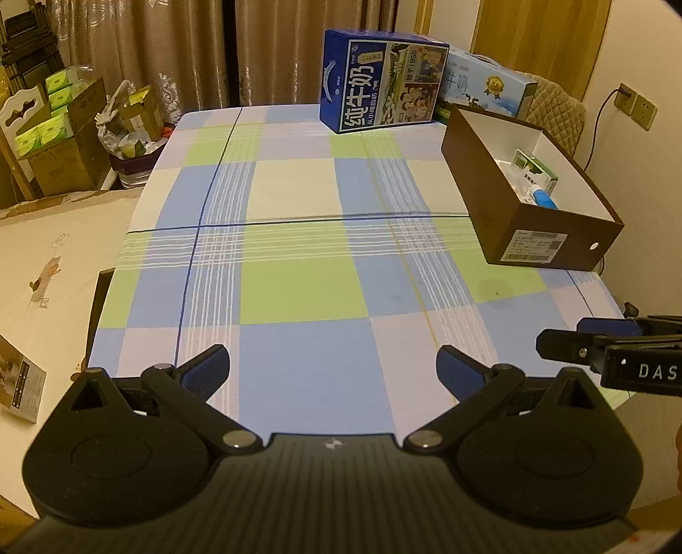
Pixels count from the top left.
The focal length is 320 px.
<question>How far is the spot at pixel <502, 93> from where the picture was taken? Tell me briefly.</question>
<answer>22.7 in.</answer>
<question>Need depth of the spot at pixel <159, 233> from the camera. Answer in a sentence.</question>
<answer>I'd say 16.9 in.</answer>
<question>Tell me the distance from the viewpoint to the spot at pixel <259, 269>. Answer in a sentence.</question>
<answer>It's roughly 15.8 in from the lens.</answer>
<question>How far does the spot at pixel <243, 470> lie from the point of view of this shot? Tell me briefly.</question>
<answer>Depth: 2.0 in.</answer>
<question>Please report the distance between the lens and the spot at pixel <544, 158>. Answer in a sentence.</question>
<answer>It's about 22.9 in away.</answer>
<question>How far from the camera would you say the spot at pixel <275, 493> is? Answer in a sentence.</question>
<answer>I'd say 1.8 in.</answer>
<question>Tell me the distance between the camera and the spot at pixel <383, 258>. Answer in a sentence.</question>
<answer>The spot at pixel <383, 258> sits about 16.9 in away.</answer>
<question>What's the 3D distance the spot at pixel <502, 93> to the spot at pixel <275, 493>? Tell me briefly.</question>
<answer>Looks like 31.6 in.</answer>
